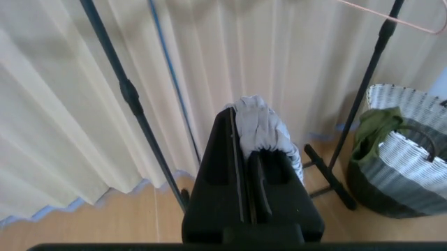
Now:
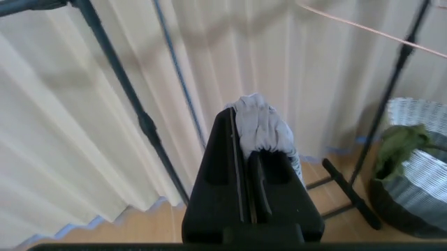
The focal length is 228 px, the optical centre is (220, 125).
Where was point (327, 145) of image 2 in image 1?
[310, 131]
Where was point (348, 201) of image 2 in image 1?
[327, 184]
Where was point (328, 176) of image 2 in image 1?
[309, 161]
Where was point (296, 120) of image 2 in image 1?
[280, 105]
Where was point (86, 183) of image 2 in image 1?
[65, 162]
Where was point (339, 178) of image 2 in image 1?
[320, 163]
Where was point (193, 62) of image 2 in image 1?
[178, 36]
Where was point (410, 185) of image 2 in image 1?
[384, 166]
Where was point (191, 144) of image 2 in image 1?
[175, 124]
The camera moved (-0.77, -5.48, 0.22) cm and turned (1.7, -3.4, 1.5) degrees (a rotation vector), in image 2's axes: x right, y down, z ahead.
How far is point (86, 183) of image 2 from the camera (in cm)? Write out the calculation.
Same point in image 1: (65, 162)
Lens distortion: small
With the camera's turn undone = (65, 162) rotated by (-1.7, 3.4, -1.5) degrees = (84, 171)
Parallax in y = 171 - 183 = -12 px
Pixels from centre = 171 - 125 = 46 px
Depth = (focal length · move down - pixels from centre · move ahead) / parallax = (228 · (-5.48) - 46 · 0.22) / (-12) = (-1249.44 - 10.12) / (-12) = -1259.56 / (-12) = 105.0 cm
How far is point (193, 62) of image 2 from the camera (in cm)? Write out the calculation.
Same point in image 1: (178, 36)
Lens distortion: small
With the camera's turn undone = (178, 36) rotated by (-1.7, 3.4, -1.5) degrees = (190, 45)
Parallax in y = 45 - 62 = -17 px
Pixels from centre = 45 - 125 = -80 px
Depth = (focal length · move down - pixels from centre · move ahead) / parallax = (228 · (-5.48) - (-80) · 0.22) / (-17) = (-1249.44 - (-17.6)) / (-17) = -1231.84 / (-17) = 72.5 cm
